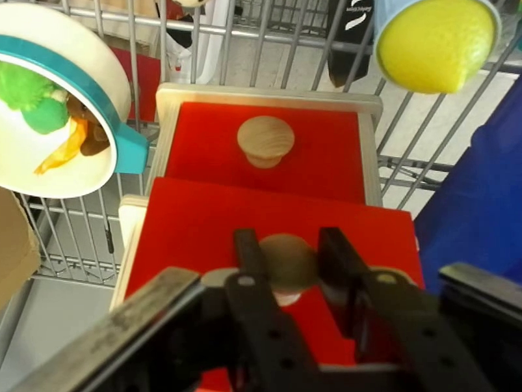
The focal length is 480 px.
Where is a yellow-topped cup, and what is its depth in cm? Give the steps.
Pixel: (438, 19)
Edge pixels: (377, 35), (498, 35)
Apparent size = 498 − 377 = 121 px
True size ≈ 4.6 cm
Distance from the camera = focal length × true size ÷ apparent size = 480 × 4.6 ÷ 121 = 18.2 cm
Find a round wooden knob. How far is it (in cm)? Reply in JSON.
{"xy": [264, 131], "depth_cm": 28.0}
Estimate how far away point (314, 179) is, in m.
0.281
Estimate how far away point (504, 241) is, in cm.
24.2
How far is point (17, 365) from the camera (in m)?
1.056
